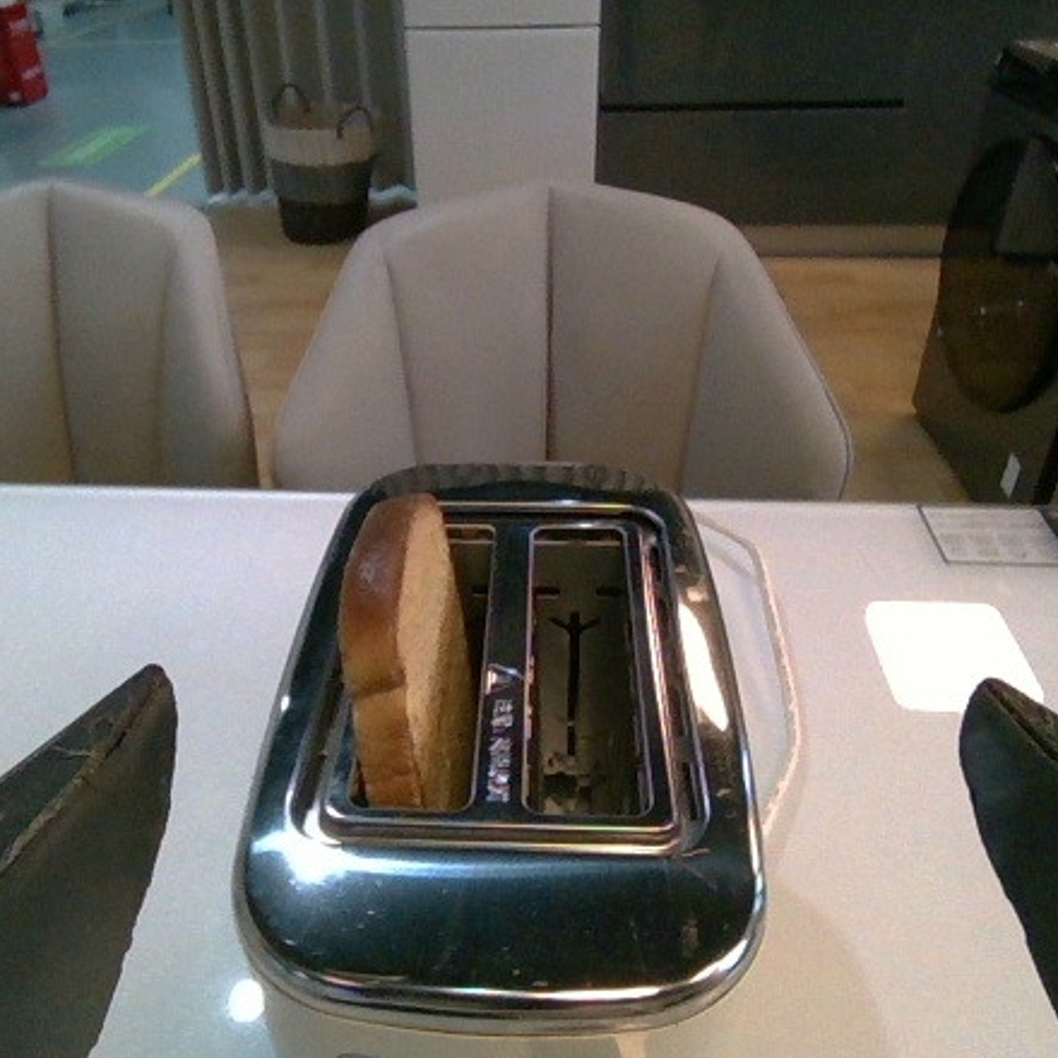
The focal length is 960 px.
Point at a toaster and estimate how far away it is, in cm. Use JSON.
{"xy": [501, 869], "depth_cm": 26.5}
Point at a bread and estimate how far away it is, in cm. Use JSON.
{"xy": [405, 652], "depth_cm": 29.6}
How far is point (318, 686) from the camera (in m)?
0.328
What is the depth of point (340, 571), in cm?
38.4
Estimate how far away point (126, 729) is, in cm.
8.7
